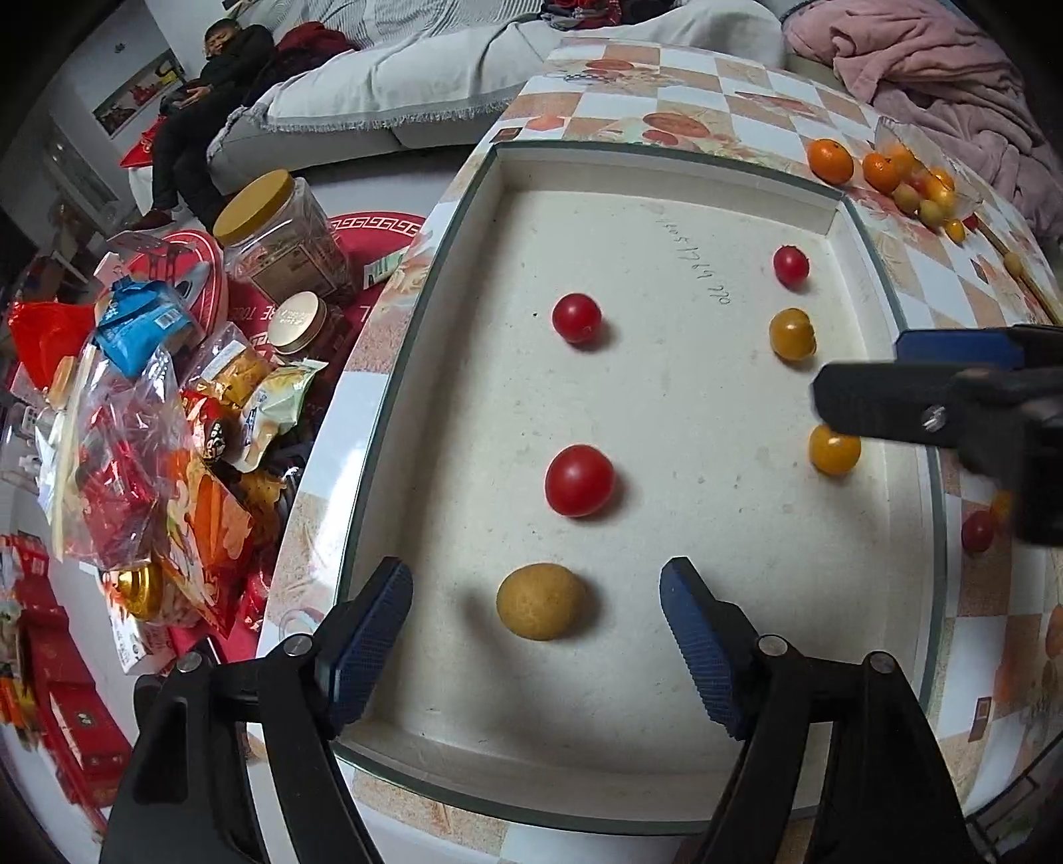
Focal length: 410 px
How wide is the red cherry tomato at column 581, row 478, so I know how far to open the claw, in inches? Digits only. 0.9
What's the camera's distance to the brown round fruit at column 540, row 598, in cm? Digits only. 11.3
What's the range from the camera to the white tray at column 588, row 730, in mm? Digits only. 118
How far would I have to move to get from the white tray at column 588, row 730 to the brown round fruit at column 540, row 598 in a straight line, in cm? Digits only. 5.7
